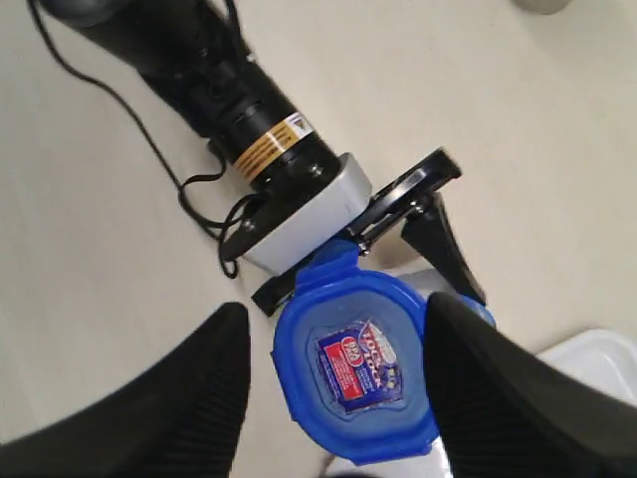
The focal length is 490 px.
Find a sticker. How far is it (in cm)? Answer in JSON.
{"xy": [286, 133], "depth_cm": 25.9}
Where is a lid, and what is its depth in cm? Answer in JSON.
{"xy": [350, 329], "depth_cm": 17.7}
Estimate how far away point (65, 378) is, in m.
0.375
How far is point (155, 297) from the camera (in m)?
0.386
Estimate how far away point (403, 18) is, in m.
0.446
